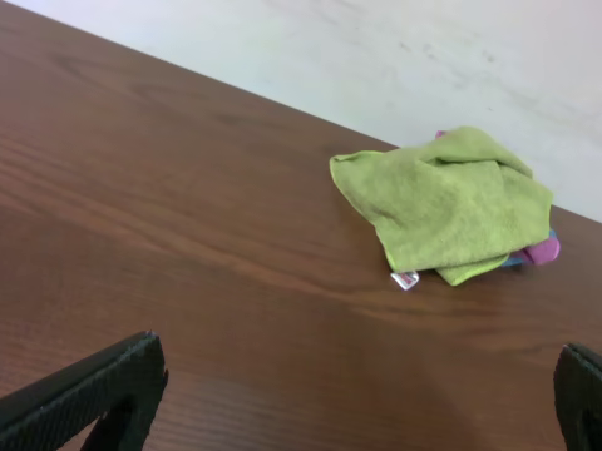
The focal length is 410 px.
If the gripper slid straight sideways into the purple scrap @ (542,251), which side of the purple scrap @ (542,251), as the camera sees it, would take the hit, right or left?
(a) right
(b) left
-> (b) left
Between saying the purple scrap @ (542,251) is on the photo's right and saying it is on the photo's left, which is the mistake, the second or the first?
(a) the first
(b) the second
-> (b) the second
